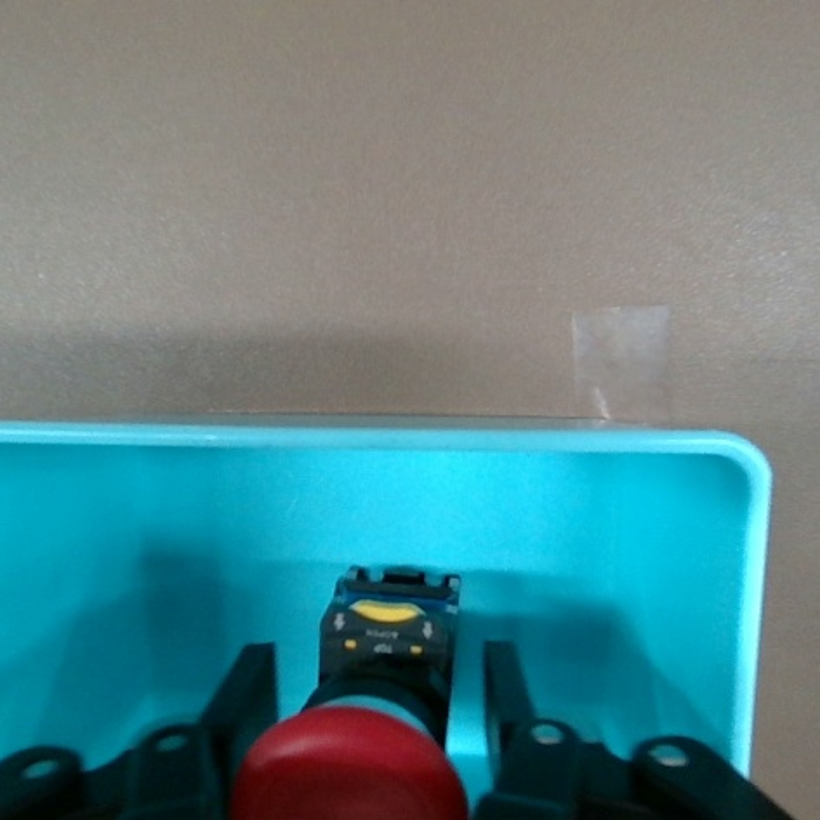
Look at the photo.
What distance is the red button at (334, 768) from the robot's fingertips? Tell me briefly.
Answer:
Close to 6.3 cm.
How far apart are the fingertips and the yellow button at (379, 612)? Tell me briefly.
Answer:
Approximately 3.3 cm.
